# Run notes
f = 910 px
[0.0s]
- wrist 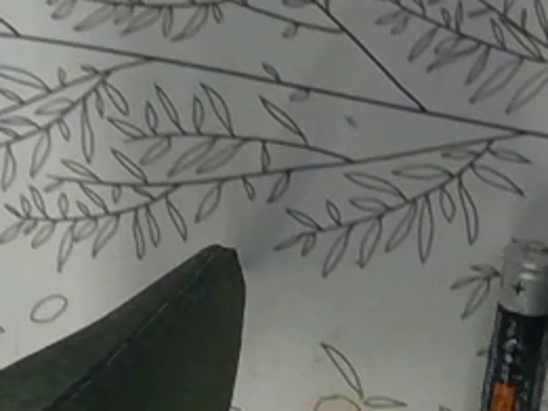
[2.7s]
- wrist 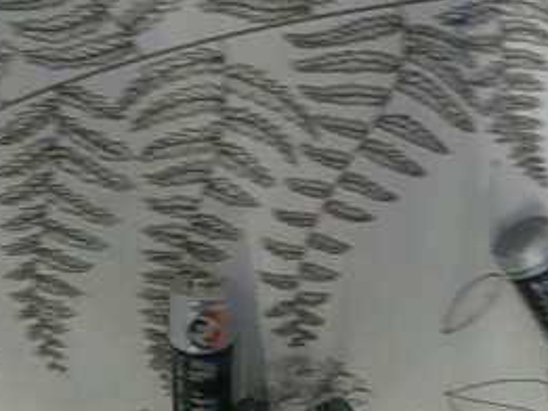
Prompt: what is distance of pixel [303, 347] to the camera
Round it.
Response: The camera depth at pixel [303, 347] is 15 cm.

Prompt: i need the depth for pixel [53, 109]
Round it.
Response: Pixel [53, 109] lies at roughly 13 cm from the camera.

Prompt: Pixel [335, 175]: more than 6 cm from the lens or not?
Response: Yes.

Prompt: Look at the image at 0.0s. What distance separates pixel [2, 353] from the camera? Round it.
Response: From the look of it, pixel [2, 353] is 17 cm from the camera.

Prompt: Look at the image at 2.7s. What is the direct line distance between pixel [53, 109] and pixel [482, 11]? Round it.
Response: From pixel [53, 109] to pixel [482, 11] it is 6 cm.

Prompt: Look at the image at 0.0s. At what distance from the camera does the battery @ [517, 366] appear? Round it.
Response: The z-distance from the camera to the battery @ [517, 366] is 15 cm.

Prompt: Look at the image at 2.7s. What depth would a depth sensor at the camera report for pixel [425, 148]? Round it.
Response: Along the camera's viewing axis, pixel [425, 148] is 14 cm out.

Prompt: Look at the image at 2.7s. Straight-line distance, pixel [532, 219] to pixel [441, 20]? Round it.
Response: The actual distance between pixel [532, 219] and pixel [441, 20] is close to 3 cm.

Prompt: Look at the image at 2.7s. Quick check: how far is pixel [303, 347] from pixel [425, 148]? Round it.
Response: The estimated distance from pixel [425, 148] to pixel [303, 347] is 4 cm.

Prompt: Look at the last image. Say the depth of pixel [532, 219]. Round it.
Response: The estimated depth of pixel [532, 219] from the camera is 14 cm.

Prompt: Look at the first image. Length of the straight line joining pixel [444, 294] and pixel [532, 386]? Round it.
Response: As the crow flies, pixel [444, 294] to pixel [532, 386] is 2 cm.

